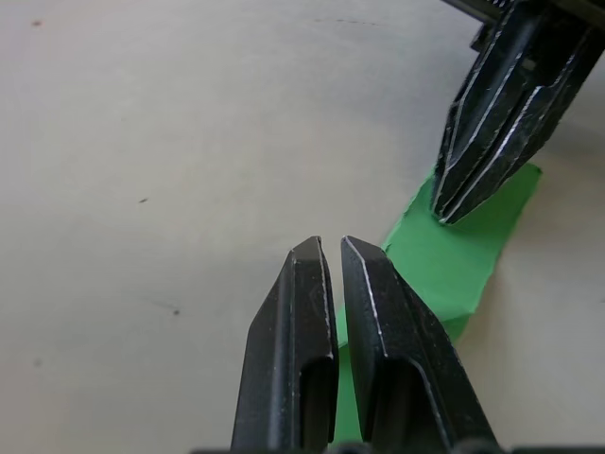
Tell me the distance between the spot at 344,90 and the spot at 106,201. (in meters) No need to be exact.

0.11

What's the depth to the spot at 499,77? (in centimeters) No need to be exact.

12

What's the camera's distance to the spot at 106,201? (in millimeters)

140

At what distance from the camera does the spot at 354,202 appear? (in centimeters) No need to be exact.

14

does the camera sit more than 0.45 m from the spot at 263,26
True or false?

False

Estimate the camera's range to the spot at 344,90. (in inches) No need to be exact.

6

